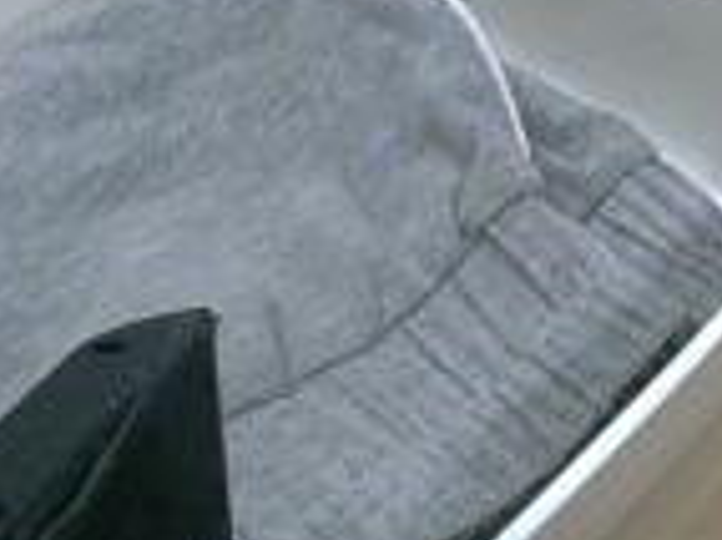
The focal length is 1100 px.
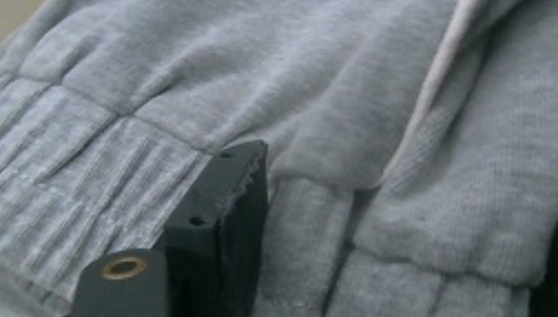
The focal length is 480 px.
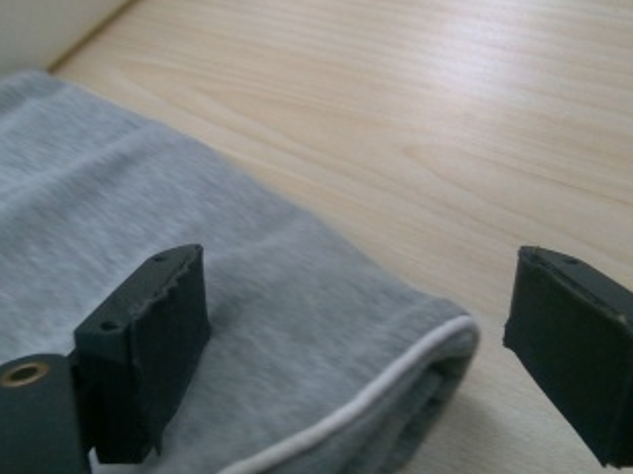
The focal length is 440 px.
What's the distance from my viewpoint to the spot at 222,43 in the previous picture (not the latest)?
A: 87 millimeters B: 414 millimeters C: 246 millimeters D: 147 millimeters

D

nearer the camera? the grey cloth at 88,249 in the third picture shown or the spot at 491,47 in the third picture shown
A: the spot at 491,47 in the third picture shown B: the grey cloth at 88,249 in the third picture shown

B

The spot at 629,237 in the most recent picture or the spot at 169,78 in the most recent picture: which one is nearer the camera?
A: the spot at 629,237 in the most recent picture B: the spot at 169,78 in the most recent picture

A

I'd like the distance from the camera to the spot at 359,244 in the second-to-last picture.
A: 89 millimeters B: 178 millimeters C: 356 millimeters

A

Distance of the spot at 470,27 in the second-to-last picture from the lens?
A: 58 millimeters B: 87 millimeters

B

